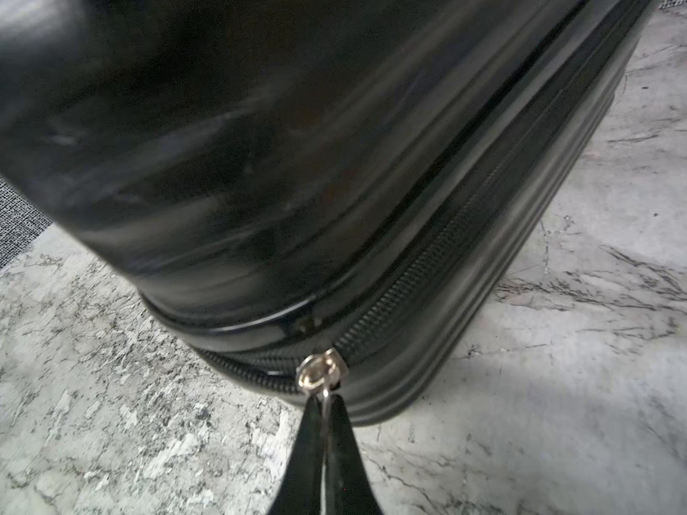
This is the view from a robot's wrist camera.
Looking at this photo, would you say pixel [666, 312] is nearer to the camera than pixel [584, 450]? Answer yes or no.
no
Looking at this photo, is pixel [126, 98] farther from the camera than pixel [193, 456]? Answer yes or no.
no
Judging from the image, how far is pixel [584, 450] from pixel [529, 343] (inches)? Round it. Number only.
2
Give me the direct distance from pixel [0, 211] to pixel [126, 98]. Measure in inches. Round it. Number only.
29
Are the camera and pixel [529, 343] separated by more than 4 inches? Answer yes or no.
yes
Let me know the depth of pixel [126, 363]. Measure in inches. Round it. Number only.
11
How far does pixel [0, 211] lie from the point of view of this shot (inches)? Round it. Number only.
19
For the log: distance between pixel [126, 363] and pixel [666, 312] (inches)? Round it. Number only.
16
